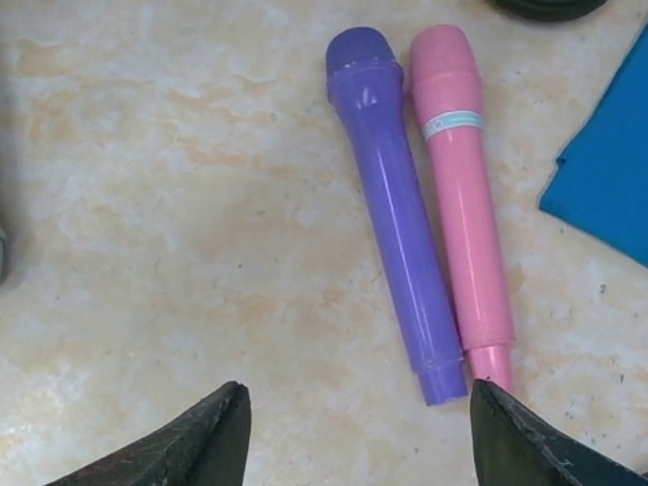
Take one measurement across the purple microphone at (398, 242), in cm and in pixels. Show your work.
Real size ≈ 23.1 cm
Endpoints: (353, 28), (433, 404)
Size in pixels = √((433 - 353)² + (404 - 28)²) = 384 px
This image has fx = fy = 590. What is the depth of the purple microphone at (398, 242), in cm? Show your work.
Distance from the camera = focal length × real size / size in pixels = 590 × 23.1 / 384 = 35.5 cm
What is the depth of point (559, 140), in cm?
39.3
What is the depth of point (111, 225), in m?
0.373
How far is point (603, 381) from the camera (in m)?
0.357
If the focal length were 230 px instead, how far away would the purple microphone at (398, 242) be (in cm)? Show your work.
Distance from the camera = focal length × real size / size in pixels = 230 × 23.1 / 384 = 13.8 cm
